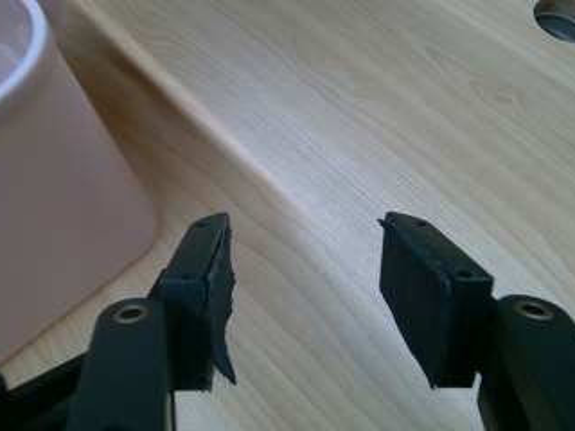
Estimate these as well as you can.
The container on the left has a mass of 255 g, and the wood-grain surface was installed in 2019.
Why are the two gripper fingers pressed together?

They are not; they are apart.

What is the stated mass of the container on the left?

255 g.

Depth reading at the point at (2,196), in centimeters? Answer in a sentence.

The point at (2,196) lies at roughly 11.5 cm from the camera.

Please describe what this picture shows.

Two gripper fingers are held apart above a wood-grain surface, with part of a smooth container visible on the left.

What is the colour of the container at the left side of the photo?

Pale pink.

